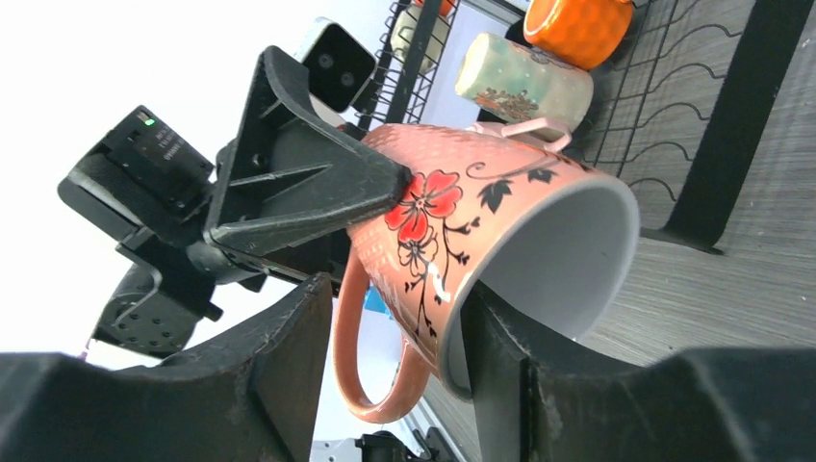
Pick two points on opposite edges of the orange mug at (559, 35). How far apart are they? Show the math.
Physical size ≈ 10.7 cm
Edge pixels: (523, 35), (624, 35)
Apparent size = 624 − 523 = 101 px
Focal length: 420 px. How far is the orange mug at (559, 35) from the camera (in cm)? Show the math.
Distance = focal length × physical size / apparent size = 420 × 10.7 / 101 = 44.5 cm
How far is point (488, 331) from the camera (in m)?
0.098
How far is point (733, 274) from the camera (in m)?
0.308
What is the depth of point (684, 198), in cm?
28.7
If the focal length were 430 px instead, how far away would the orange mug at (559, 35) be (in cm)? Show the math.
Distance = focal length × physical size / apparent size = 430 × 10.7 / 101 = 45.6 cm
